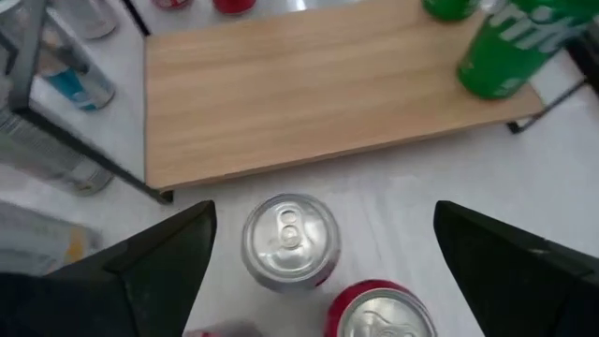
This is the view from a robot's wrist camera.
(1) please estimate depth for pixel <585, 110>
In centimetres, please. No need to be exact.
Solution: Measured from the camera, pixel <585, 110> is 36 centimetres away.
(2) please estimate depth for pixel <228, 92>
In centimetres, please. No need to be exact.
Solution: Measured from the camera, pixel <228, 92> is 31 centimetres away.
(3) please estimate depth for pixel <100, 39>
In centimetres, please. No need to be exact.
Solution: Measured from the camera, pixel <100, 39> is 42 centimetres away.
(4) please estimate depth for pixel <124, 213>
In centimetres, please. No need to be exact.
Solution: Measured from the camera, pixel <124, 213> is 31 centimetres away.
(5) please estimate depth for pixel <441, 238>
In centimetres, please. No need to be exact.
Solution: Measured from the camera, pixel <441, 238> is 10 centimetres away.
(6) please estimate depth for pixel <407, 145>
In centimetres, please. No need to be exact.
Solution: Measured from the camera, pixel <407, 145> is 34 centimetres away.
